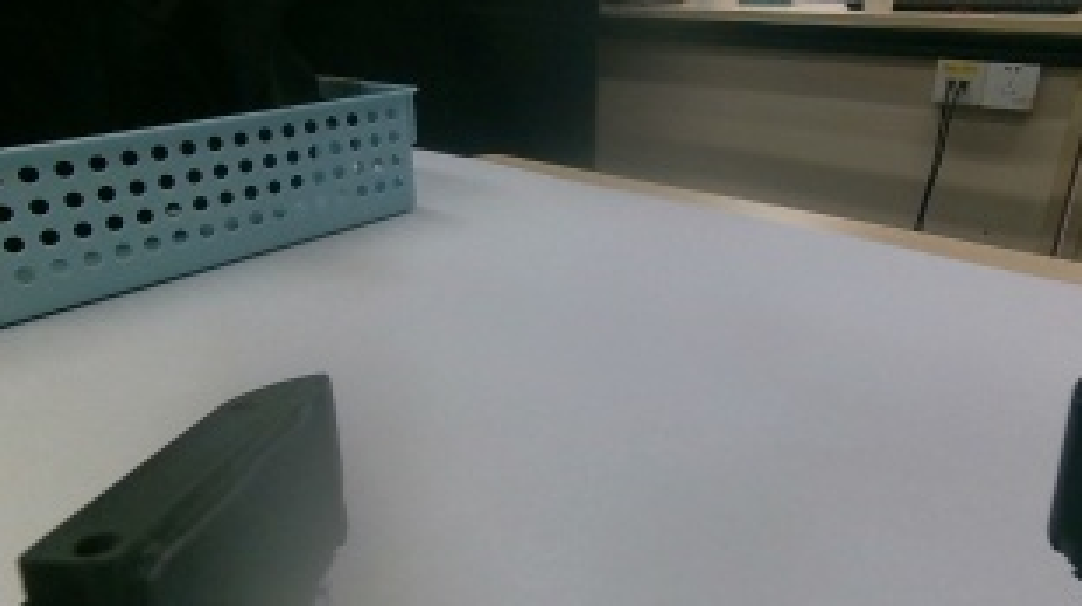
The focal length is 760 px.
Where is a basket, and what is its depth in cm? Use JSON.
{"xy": [29, 229], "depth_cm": 36.3}
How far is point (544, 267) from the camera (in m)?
0.44
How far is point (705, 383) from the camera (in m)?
0.32
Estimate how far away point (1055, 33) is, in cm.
124.3
